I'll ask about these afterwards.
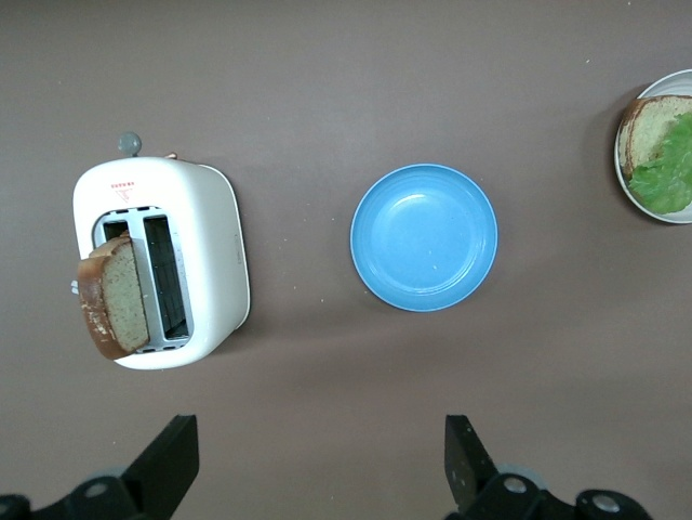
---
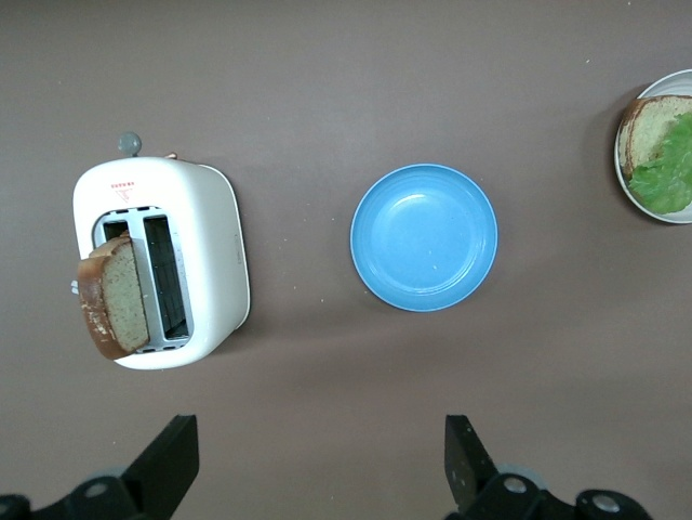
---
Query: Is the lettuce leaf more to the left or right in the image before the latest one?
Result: Right.
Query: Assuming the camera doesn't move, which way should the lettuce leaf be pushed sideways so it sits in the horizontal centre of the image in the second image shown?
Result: Left.
